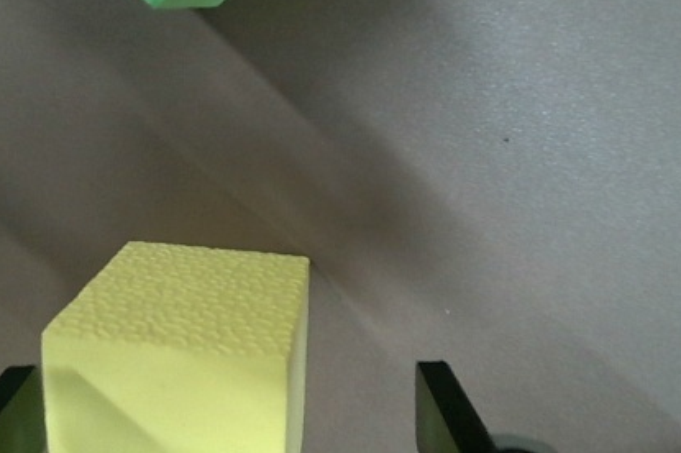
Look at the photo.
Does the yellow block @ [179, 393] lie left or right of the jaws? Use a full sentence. To grasp the yellow block @ [179, 393], the jaws have to slide left.
